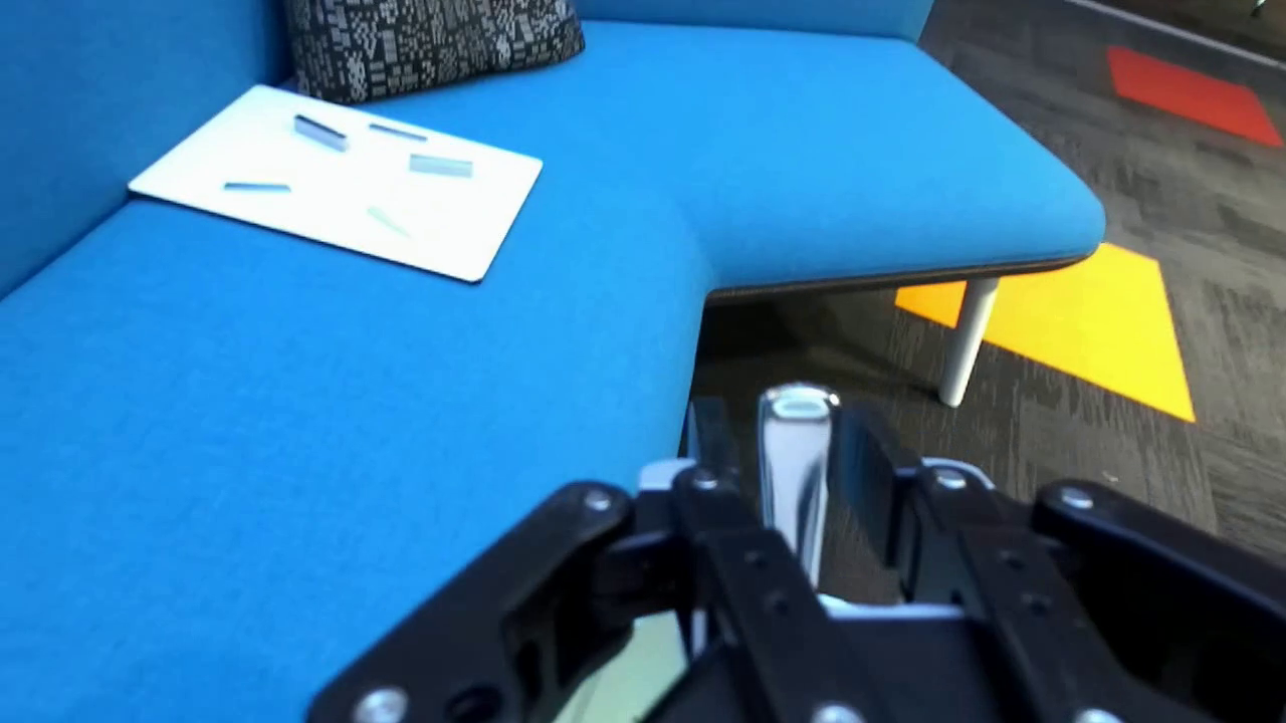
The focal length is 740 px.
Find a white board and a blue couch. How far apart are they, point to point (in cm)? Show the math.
White board: pixel (402, 216), depth: about 62.8 cm
Blue couch: pixel (501, 350), depth: about 57.1 cm
Difference in the image plane: about 15.0 cm
Depth difference = 62.8 - 57.1 = 5.7 cm
Total distance = sqrt(difference in the image plane^2 + depth difference^2) = sqrt(15.0^2 + 5.7^2) = 16.0 cm
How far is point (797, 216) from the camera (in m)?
0.799
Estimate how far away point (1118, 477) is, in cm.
122.1
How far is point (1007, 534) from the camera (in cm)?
10.3
